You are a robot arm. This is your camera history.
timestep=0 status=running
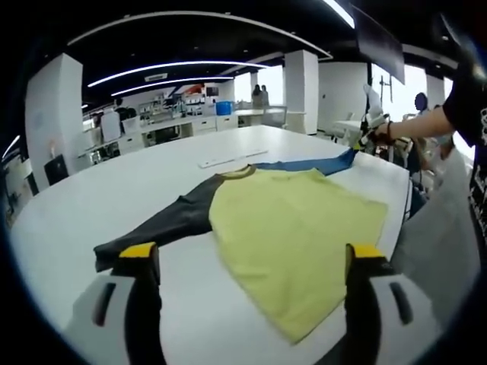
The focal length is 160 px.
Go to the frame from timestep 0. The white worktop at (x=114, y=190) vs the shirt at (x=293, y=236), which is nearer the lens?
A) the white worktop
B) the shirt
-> B)
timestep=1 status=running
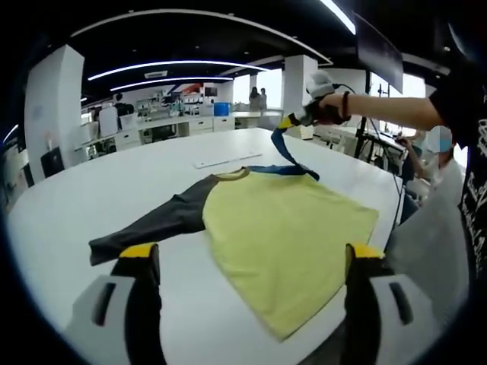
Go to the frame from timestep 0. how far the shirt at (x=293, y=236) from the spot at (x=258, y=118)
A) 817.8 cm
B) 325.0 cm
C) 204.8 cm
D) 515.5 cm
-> B)
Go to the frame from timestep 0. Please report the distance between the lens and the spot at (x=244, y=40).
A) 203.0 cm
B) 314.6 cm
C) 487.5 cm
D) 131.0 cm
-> B)
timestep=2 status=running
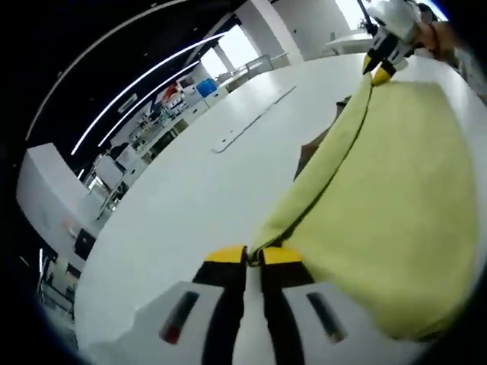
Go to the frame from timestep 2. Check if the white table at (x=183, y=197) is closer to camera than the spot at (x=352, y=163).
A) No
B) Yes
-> A)
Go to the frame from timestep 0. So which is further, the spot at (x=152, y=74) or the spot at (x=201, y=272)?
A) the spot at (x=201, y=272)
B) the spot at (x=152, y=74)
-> B)
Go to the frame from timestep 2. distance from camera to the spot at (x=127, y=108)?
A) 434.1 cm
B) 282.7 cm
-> A)
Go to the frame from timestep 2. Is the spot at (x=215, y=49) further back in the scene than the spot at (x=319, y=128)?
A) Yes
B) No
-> A)
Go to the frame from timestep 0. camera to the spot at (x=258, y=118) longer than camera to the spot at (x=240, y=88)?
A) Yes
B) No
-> B)
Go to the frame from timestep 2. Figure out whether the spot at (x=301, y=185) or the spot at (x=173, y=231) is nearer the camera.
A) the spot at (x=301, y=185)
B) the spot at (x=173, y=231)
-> A)
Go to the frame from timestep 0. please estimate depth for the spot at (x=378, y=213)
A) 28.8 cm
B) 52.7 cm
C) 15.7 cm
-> A)
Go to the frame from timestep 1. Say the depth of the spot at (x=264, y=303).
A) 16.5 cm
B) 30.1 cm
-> A)
